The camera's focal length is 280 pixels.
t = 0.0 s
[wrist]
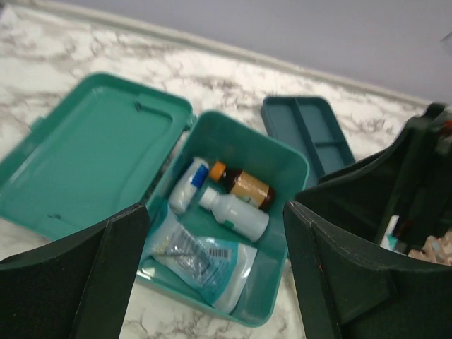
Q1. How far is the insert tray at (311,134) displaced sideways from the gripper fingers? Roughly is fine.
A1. Roughly 17 cm to the right.

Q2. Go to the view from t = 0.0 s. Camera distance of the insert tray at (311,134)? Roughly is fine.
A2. It's 55 cm away.

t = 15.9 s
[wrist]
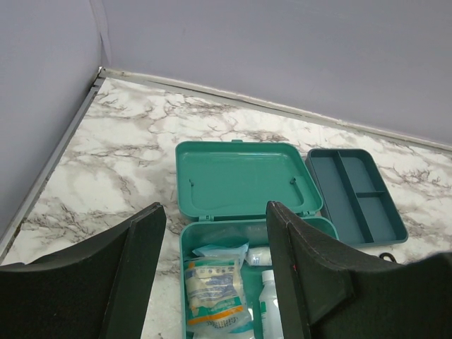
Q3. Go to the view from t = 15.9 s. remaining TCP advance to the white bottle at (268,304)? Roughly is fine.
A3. 3 cm from the fingertips.

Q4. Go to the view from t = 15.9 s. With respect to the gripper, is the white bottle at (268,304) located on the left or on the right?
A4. Should be right.

